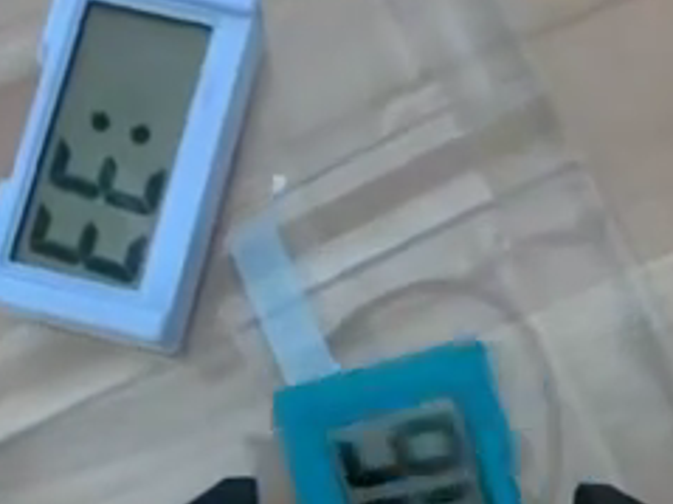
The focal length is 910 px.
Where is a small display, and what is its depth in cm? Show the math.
Pixel: (139, 52)
Edge pixels: (73, 274), (148, 15)
Size in the image = sqrt((148 - 73)**2 + (274 - 15)**2) = 270 px
Actual size ~ 4.5 cm
Distance from the camera = focal length * actual size / size in the image = 910 * 4.5 / 270 = 15.2 cm
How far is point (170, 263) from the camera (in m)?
0.144
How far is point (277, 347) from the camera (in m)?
0.159
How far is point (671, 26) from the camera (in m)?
0.162
